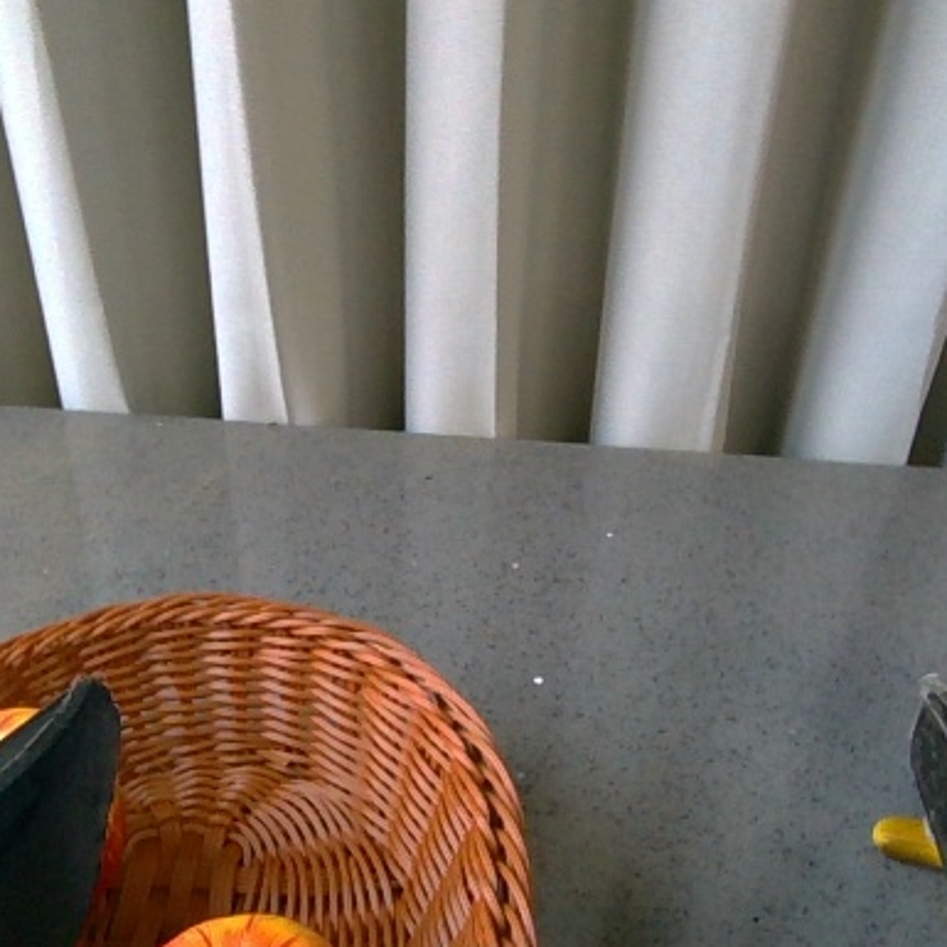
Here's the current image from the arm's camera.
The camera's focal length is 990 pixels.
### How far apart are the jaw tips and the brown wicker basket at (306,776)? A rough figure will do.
about 31 cm

